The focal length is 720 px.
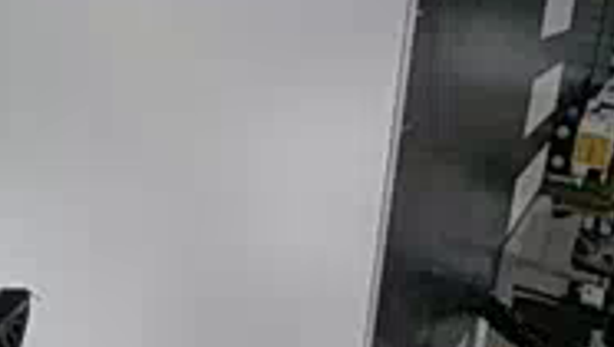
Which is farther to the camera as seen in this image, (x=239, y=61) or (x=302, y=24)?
(x=302, y=24)

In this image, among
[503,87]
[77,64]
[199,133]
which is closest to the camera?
[77,64]

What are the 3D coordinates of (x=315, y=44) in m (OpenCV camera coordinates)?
(0.004, -0.070, 0.381)

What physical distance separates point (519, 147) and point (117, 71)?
20.800 ft

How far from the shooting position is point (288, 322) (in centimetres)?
43.5

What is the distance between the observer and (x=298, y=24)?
358 mm

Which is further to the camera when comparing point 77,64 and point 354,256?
point 354,256

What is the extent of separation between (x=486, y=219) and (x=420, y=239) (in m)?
1.773

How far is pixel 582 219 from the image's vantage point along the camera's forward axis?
9.031m

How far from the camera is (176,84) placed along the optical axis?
280 millimetres

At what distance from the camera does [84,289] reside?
0.260 meters

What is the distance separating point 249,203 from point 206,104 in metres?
0.071

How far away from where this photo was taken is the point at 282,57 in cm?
35.2

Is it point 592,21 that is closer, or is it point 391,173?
point 391,173

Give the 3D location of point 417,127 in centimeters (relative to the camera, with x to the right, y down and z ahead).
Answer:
(54.2, -23.0, 350.6)

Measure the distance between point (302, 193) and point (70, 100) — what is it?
0.196 m

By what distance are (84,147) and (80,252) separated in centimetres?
3.9

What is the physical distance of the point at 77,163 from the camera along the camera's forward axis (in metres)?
0.242

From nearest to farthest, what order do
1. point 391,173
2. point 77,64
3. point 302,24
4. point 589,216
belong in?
1. point 77,64
2. point 302,24
3. point 391,173
4. point 589,216

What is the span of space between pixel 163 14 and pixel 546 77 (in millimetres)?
7164

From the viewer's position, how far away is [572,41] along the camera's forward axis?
7929 millimetres

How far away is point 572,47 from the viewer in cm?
804.7

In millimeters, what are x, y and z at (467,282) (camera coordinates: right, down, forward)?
(1167, 787, 5292)
